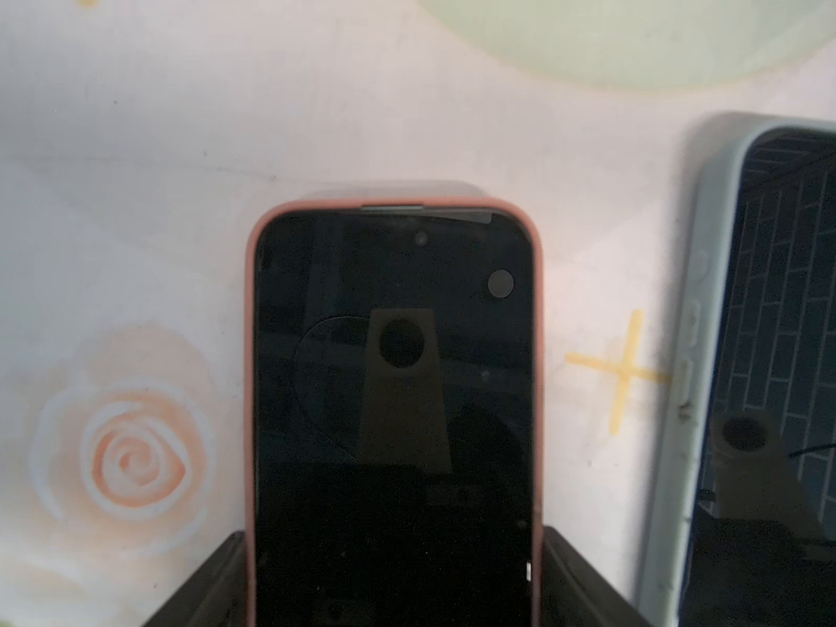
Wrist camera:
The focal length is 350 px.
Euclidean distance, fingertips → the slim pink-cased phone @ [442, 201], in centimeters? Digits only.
8.4
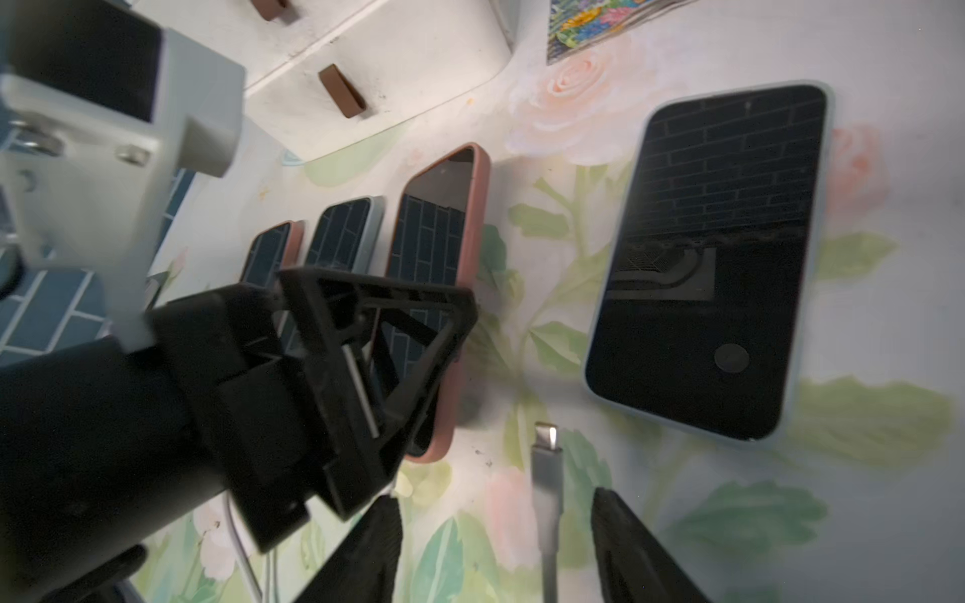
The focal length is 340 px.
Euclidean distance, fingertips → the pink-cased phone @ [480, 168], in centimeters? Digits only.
14.7
